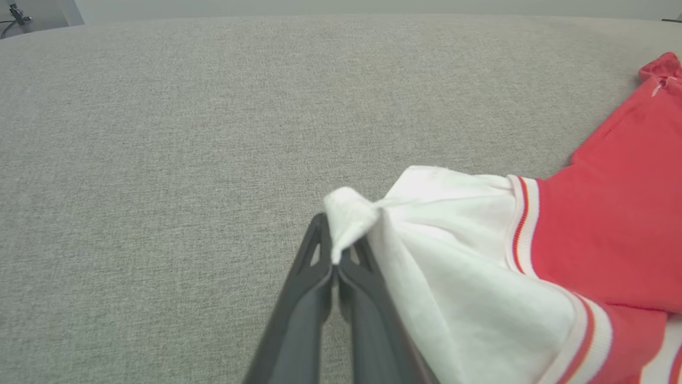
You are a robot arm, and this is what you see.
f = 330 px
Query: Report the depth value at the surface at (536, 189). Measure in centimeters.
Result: 19.9 cm
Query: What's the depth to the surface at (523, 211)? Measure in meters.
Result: 0.188 m
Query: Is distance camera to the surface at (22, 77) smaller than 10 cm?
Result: No
